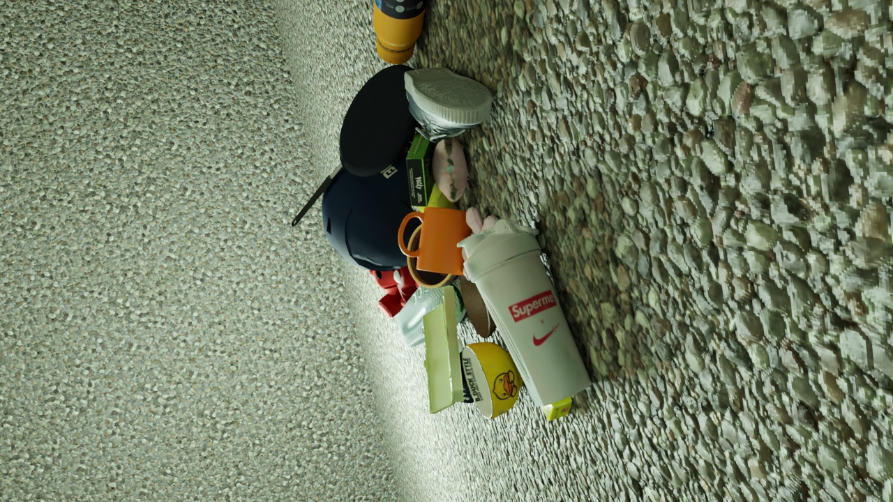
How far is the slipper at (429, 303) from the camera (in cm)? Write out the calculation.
Opposite edges: (398, 327), (459, 292)
Actual size across the view ≈ 13.7 cm
Size in the image = √((459 − 398)² + (327 − 292)²) = 70 px
Focal length ≈ 640 px
Depth = focal length × actual size ÷ size in the image = 640 × 13.7 ÷ 70 = 125.3 cm
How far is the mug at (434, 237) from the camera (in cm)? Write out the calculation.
Opposite edges: (397, 233), (471, 233)
Actual size across the view ≈ 11.2 cm
Size in the image = 471 − 397 = 74 px
Depth = focal length × actual size ÷ size in the image = 640 × 11.2 ÷ 74 = 96.9 cm
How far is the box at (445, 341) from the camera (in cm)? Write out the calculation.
Opposite edges: (442, 287), (452, 405)
Actual size across the view ≈ 20.1 cm
Size in the image = √((452 − 442)² + (405 − 287)²) = 118 px
Depth = focal length × actual size ÷ size in the image = 640 × 20.1 ÷ 118 = 109.0 cm
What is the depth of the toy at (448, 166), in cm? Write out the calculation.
Opposite edges: (444, 139), (456, 201)
Actual size across the view ≈ 9.6 cm
Size in the image = √((456 − 444)² + (201 − 139)²) = 63 px
Depth = focal length × actual size ÷ size in the image = 640 × 9.6 ÷ 63 = 97.5 cm
